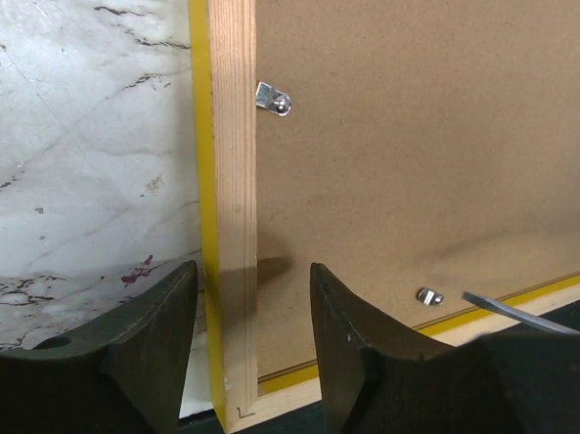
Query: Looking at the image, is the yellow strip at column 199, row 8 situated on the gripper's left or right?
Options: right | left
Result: left
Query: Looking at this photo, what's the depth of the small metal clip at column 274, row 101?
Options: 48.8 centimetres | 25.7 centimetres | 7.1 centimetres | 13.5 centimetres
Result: 13.5 centimetres
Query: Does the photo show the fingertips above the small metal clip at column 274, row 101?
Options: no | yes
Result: no
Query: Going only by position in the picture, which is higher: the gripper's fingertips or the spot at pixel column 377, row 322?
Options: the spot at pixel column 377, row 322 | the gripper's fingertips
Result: the gripper's fingertips
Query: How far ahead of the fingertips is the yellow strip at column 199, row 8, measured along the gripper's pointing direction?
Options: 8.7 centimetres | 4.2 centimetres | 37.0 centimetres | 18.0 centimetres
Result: 4.2 centimetres
